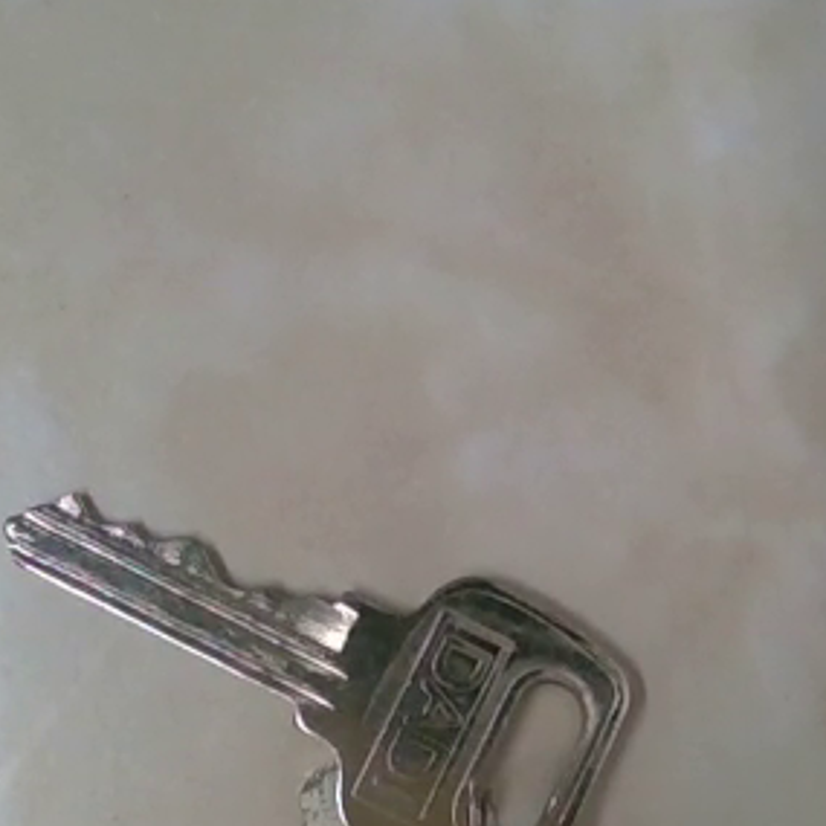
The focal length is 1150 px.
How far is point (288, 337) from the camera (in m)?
0.095
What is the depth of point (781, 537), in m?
0.098
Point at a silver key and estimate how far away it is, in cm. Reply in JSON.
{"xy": [413, 694], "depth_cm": 9.7}
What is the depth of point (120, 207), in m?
0.094
